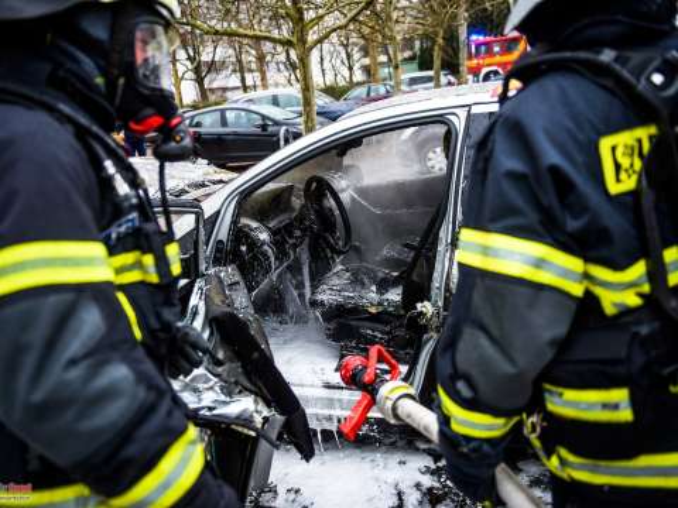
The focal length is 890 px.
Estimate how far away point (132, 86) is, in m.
2.412
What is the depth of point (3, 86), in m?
2.194
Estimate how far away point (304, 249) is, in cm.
436.2
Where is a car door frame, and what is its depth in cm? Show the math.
Location: (331, 143)
Edge pixels: (232, 182), (458, 222)
Span in the image = sqrt((458 - 232)^2 + (222 - 182)^2) = 230 px
Actual span ≈ 95.0 cm
Distance = focal length * actual span / span in the image = 890 * 95.0 / 230 = 367.6 cm
